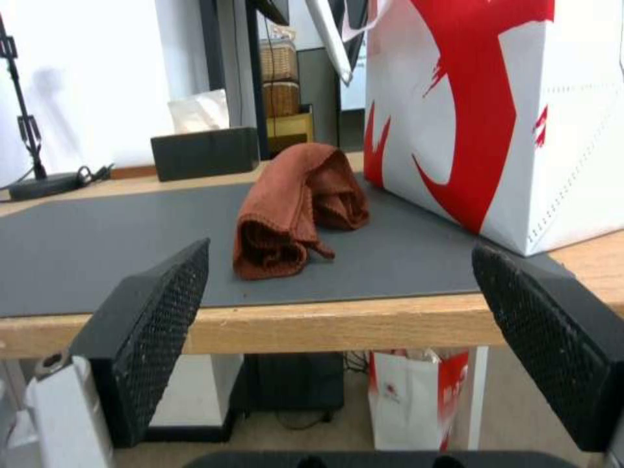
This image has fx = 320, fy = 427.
Find the real distance, not the image one, between the surface at x=50, y=157 and the surface at x=179, y=122.
480mm
Find the real distance, not the image one, between the surface at x=244, y=264 and the surface at x=489, y=220.
217mm
Find the real distance, not the image one, between the surface at x=222, y=20 and the surface at x=205, y=79.
194mm
What depth does the camera see the surface at x=244, y=264 at?
270mm
